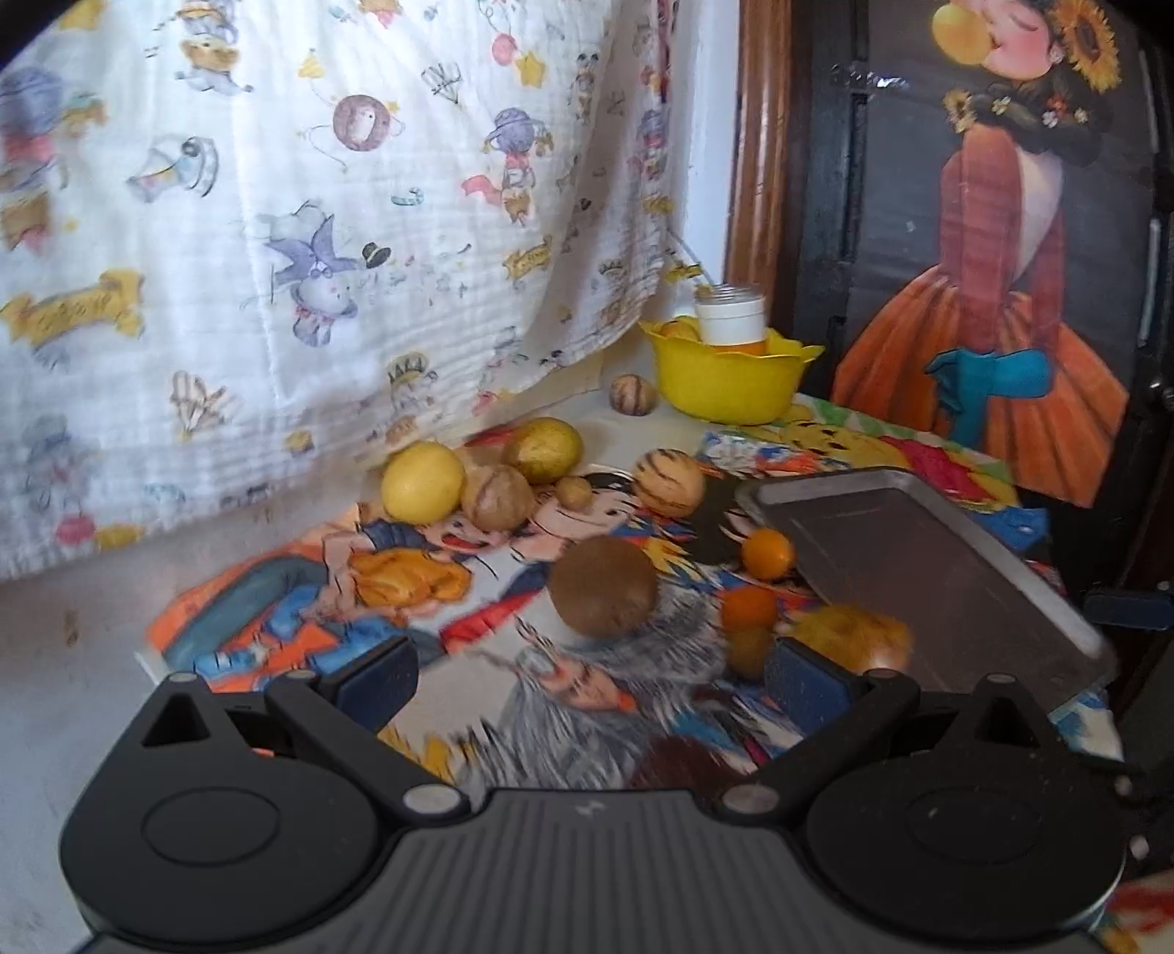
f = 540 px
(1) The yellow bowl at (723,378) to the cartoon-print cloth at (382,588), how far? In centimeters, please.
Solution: Approx. 41.6 centimeters.
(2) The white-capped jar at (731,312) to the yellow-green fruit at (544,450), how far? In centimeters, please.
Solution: Approx. 28.8 centimeters.
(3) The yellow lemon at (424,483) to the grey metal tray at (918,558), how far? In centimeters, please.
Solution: Approx. 37.1 centimeters.
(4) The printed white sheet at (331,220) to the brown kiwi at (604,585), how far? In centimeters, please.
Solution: Approx. 23.2 centimeters.
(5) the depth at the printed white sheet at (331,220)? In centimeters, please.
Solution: Approx. 22.1 centimeters.
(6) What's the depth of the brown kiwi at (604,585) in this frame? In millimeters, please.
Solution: Approx. 265 millimeters.
